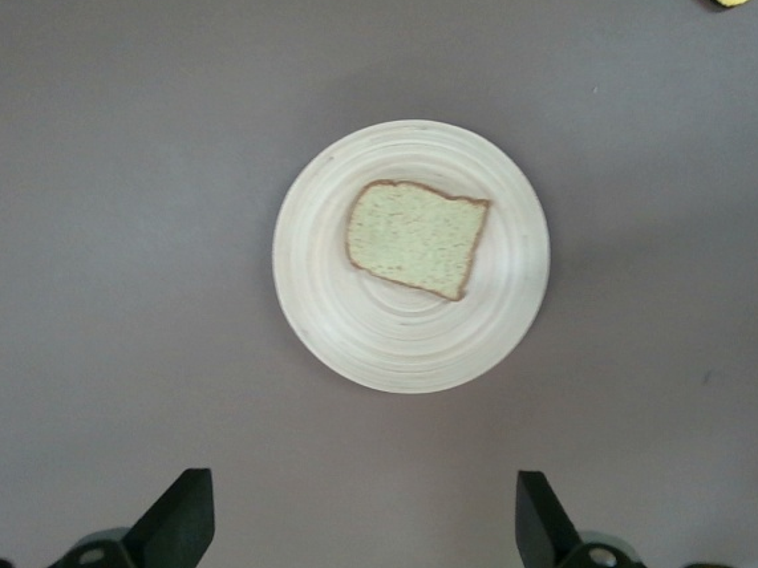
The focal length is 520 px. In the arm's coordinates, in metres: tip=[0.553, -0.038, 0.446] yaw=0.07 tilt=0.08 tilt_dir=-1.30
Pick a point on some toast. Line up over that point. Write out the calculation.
Toast: pixel (417, 239)
Where the gripper would land: (382, 297)
Gap right in the picture ≈ 0.041 m
Gap up in the picture ≈ 0.067 m
Picture right, in the arm's axes = (cos(yaw), sin(yaw)) = (cos(0.07), sin(0.07)) = (0.998, 0.070)
Picture up, in the arm's axes = (-sin(yaw), cos(yaw)) = (-0.070, 0.998)
Move = gap right × picture right + gap up × picture up = 0.041 × (0.998, 0.070) + 0.067 × (-0.070, 0.998) = (0.036, 0.070) m
Goal = tip + move = (0.553, -0.038) + (0.036, 0.070) = (0.589, 0.032) m
Distance to move = √(0.036² + 0.070²) = 0.079 m
Lined up already (within 0.02 m)? 0.079 ≥ 0.02, so no
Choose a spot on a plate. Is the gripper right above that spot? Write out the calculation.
Plate: pixel (327, 301)
Where the gripper would land: (382, 297)
Gap right in the picture ≈ -0.063 m
Gap up in the picture ≈ -0.003 m
Picture right, in the arm's axes = (cos(yaw), sin(yaw)) = (cos(0.07), sin(0.07)) = (0.998, 0.070)
Picture up, in the arm's axes = (-sin(yaw), cos(yaw)) = (-0.070, 0.998)
Move = gap right × picture right + gap up × picture up = -0.063 × (0.998, 0.070) + (-0.003) × (-0.070, 0.998) = (-0.063, -0.007) m
Goal = tip + move = (0.553, -0.038) + (-0.063, -0.007) = (0.490, -0.045) m
Distance to move = √((-0.063)² + (-0.007)²) = 0.063 m
Lined up (within 0.02 m)? 0.063 ≥ 0.02, so no
